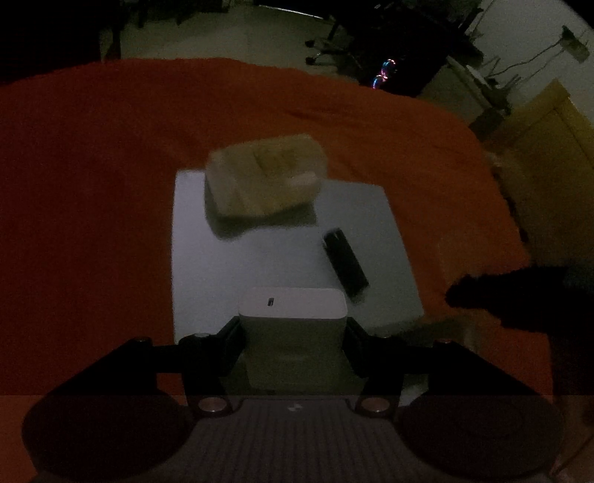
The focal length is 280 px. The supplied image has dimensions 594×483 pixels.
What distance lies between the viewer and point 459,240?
0.542m

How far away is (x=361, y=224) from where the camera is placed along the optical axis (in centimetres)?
42.5

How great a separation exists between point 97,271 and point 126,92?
0.394m

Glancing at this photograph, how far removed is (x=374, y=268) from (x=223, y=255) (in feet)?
0.707

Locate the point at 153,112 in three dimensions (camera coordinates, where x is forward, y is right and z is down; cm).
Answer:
(43.2, -26.4, -26.7)

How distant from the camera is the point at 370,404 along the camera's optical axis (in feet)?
0.191

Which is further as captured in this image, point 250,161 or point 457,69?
point 457,69

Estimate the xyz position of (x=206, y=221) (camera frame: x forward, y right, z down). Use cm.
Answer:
(34.5, -11.1, -4.1)

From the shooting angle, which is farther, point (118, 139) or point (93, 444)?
point (118, 139)

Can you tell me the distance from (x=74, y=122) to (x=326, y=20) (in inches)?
112.79

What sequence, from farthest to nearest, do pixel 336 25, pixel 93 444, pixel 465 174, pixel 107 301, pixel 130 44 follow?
pixel 336 25
pixel 130 44
pixel 465 174
pixel 107 301
pixel 93 444

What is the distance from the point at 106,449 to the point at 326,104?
0.691 m

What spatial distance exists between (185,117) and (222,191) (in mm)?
249

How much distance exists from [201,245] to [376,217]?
277 mm

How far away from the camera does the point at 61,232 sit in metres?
0.291

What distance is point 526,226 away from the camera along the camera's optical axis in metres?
0.723

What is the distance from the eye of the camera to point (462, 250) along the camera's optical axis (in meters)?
0.531

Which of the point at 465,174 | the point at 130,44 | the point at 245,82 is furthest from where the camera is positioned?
the point at 130,44

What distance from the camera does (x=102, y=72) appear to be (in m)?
0.431

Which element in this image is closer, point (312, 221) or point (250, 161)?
point (250, 161)

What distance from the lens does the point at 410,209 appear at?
524mm

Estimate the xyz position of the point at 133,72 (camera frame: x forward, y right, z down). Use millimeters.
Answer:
(459, -363, -412)

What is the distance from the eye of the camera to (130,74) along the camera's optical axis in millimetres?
454
